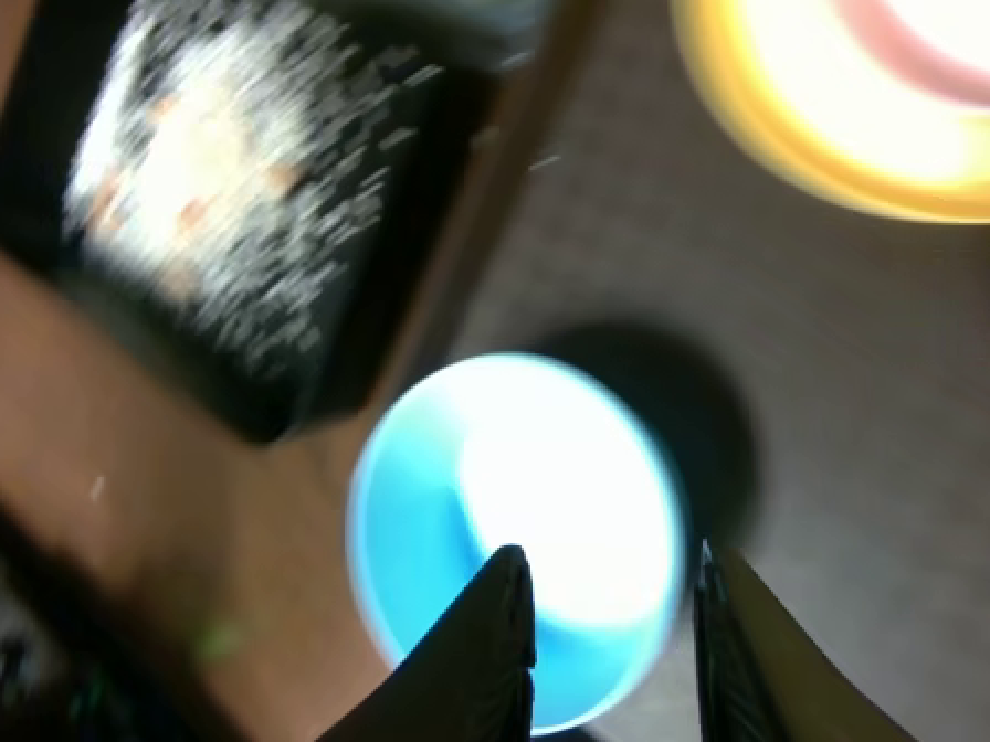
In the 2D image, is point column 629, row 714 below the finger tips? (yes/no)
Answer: yes
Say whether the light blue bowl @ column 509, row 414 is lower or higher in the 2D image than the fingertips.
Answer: higher
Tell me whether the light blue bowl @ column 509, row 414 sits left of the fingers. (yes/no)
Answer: yes
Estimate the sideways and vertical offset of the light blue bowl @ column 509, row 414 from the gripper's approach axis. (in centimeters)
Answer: left 4, then down 7
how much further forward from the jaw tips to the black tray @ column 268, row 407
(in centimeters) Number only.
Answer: 22
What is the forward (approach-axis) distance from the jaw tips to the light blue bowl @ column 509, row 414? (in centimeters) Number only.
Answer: 16
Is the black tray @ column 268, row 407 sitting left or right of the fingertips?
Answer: left
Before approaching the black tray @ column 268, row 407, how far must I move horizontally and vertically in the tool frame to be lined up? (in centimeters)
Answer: left 16, then down 10
